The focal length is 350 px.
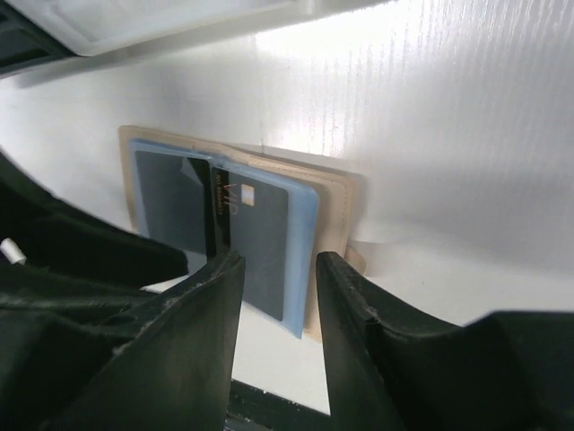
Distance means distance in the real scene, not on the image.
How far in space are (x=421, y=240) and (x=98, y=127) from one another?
216 mm

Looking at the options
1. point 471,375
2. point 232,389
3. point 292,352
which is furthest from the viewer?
point 232,389

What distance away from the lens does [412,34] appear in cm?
14.2

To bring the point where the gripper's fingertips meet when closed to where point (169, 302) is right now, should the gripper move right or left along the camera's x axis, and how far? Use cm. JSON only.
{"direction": "left", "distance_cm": 2.5}

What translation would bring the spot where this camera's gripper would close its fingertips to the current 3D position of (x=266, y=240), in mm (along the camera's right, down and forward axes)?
(-8, -3, 55)

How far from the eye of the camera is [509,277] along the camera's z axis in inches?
6.39

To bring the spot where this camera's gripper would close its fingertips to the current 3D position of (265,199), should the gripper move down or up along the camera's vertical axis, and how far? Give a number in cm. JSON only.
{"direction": "up", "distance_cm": 2.6}

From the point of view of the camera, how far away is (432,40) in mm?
139

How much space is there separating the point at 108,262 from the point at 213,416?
0.132 metres

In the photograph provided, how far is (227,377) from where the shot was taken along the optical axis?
11.3cm

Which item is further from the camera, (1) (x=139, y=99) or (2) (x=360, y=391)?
(1) (x=139, y=99)

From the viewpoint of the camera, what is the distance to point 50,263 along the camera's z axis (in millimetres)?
183

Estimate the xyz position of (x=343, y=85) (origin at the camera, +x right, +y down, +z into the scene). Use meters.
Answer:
(0.027, -0.058, 0.160)

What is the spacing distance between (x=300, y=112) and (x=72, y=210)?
128mm

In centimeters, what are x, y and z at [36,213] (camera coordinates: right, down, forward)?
(-11.8, 0.0, 16.6)

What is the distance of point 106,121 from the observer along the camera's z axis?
0.232m

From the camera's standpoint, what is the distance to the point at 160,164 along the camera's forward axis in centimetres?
21.4

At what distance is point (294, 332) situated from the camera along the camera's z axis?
0.737 ft

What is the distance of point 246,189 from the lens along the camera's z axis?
0.648ft

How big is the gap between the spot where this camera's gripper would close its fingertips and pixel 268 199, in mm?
52

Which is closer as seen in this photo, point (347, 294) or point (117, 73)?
point (347, 294)

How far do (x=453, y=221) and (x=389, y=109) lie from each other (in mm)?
59

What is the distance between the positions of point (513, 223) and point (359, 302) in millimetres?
107

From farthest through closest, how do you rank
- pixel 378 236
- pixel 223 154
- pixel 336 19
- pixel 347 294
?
pixel 223 154 > pixel 378 236 > pixel 336 19 > pixel 347 294

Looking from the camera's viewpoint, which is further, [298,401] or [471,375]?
[298,401]

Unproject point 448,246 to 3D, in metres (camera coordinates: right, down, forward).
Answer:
(0.079, 0.016, 0.169)
